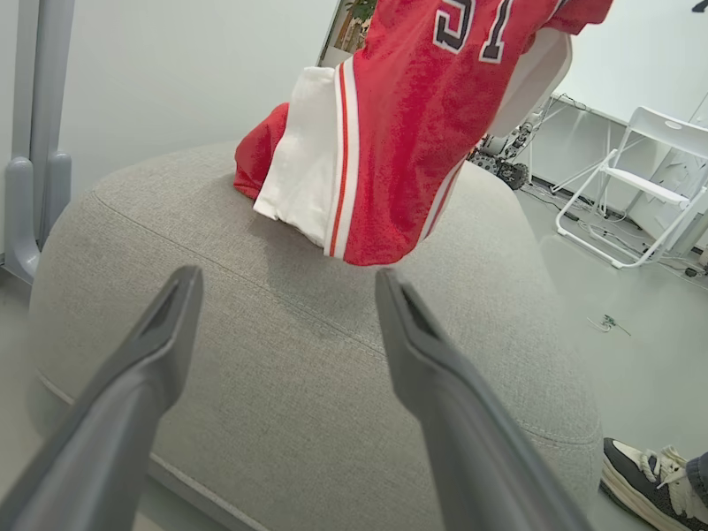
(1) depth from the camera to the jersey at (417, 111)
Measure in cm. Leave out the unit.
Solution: 27.1
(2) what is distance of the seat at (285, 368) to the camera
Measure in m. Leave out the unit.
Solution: 0.337
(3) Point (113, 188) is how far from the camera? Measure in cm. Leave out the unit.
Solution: 38.3
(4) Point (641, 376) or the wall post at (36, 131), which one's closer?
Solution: wall post at (36, 131)
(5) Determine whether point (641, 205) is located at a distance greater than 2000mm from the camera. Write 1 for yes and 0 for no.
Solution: 1
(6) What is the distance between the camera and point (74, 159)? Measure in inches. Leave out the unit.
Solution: 24.9
